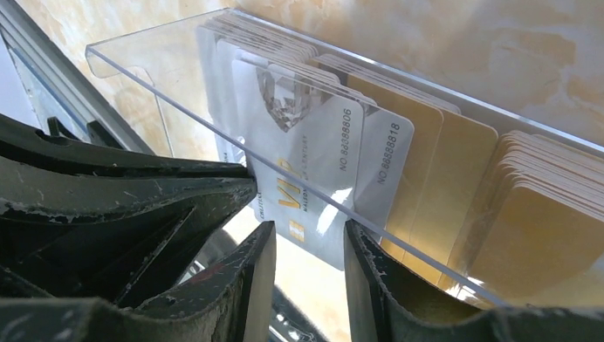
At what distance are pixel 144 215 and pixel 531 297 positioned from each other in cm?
11.9

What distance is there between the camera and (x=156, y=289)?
148mm

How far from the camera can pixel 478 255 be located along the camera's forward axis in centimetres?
10.3

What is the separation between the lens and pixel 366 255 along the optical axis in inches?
4.07

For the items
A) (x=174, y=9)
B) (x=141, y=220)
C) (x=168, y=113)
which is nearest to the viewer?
(x=141, y=220)

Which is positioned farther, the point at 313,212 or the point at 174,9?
the point at 174,9

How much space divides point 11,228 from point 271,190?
0.296ft

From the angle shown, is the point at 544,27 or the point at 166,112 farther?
the point at 166,112

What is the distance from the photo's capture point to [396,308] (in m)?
0.07

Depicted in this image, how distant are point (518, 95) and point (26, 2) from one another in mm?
437

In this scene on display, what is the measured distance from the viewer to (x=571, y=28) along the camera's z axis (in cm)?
8.6

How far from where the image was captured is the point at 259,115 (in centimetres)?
14.2

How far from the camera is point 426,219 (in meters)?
0.13

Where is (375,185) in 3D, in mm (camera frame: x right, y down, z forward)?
(25, 5, 128)

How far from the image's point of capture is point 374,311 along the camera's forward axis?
2.89 inches

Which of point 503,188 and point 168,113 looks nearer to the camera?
point 503,188

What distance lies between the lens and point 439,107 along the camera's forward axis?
0.11 meters

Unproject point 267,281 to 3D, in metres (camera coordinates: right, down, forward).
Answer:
(-0.010, 0.033, 0.114)

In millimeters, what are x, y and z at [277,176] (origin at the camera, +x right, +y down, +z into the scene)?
(-10, 2, 156)

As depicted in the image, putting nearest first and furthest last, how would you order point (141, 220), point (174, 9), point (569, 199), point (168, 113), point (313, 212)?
point (569, 199) < point (141, 220) < point (313, 212) < point (174, 9) < point (168, 113)

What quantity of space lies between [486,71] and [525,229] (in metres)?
0.04

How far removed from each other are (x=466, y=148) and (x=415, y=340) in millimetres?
80

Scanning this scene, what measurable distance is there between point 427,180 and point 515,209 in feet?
0.12
